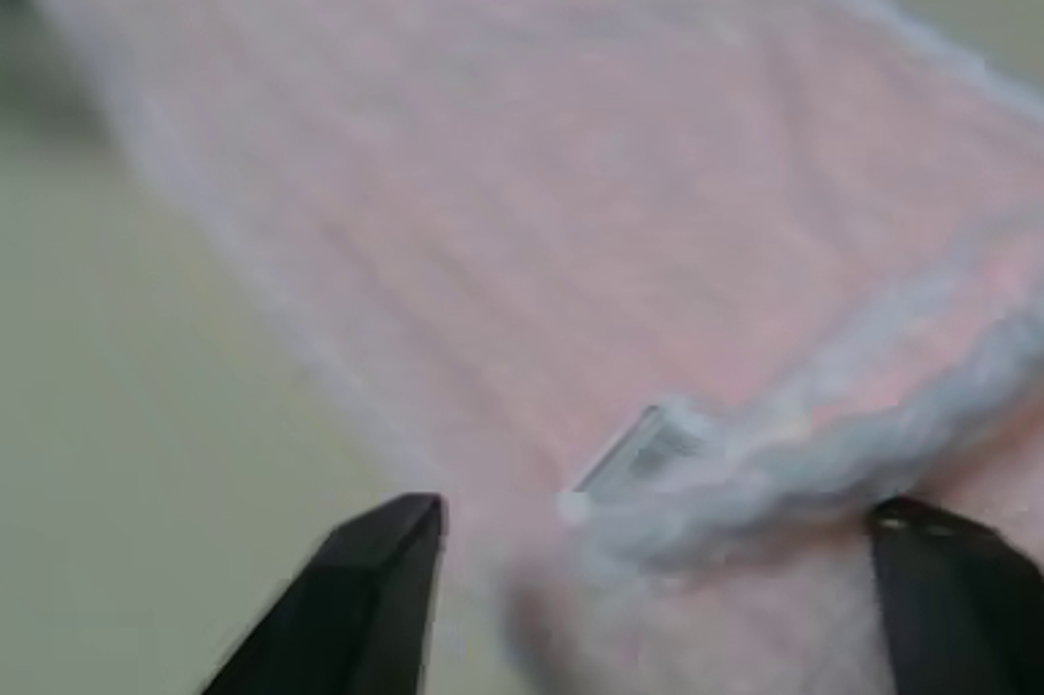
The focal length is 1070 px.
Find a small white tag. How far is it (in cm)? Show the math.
Pixel: (669, 434)
Opposite edges: (566, 490), (703, 414)
Size in the image = √((703 - 566)² + (490 - 414)²) = 157 px
True size ≈ 2.3 cm
Distance from the camera = focal length × true size / size in the image = 1070 × 2.3 / 157 = 15.7 cm
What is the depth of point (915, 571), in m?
0.108
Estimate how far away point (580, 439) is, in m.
0.161
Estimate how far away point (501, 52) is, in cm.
20.3
